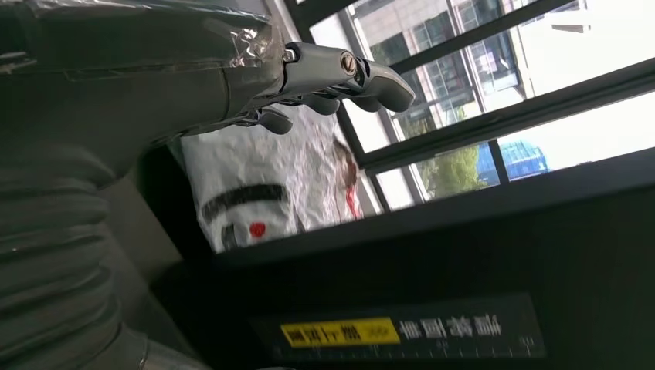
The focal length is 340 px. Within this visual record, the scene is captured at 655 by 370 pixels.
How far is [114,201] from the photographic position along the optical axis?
285 mm

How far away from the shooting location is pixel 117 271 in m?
0.273
